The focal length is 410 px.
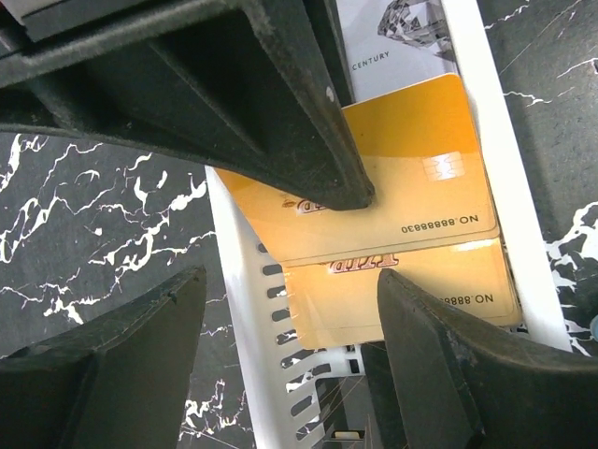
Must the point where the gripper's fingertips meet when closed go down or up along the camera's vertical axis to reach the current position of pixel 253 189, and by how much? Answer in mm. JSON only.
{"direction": "up", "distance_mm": 32}

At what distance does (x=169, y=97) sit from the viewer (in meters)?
0.099

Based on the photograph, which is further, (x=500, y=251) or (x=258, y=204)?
(x=258, y=204)

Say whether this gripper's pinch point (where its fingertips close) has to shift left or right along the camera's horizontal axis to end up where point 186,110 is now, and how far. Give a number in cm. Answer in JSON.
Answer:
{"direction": "left", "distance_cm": 2.5}

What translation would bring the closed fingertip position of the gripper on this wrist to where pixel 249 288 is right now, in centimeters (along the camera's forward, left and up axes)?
(0.9, 1.6, -0.6)

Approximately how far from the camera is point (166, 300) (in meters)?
0.108

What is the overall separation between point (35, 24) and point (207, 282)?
0.163 m

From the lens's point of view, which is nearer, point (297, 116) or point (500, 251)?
point (297, 116)

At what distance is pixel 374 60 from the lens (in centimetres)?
15.2

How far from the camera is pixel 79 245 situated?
276 millimetres

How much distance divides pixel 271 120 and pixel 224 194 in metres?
0.065

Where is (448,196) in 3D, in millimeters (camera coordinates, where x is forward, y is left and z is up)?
(129, -48, 9)

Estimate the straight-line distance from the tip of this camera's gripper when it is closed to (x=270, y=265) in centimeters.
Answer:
2.6

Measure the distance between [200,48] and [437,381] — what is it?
88mm

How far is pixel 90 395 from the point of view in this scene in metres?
0.067

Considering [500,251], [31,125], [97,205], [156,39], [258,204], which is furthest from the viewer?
[97,205]

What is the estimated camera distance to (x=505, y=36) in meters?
0.148

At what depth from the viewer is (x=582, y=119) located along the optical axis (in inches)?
5.39

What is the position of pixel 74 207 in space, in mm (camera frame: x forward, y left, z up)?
(279, 157, 12)

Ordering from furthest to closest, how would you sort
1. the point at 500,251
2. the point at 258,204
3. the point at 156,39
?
1. the point at 258,204
2. the point at 500,251
3. the point at 156,39

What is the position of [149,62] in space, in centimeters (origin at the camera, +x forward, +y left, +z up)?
(9.0, 3.4, 3.6)

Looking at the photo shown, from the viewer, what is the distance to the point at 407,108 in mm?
117

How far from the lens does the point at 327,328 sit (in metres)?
0.164

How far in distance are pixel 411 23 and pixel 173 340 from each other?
132mm

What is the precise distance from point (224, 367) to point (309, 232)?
0.103m

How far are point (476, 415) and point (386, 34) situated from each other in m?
0.130

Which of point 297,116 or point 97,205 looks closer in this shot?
point 297,116
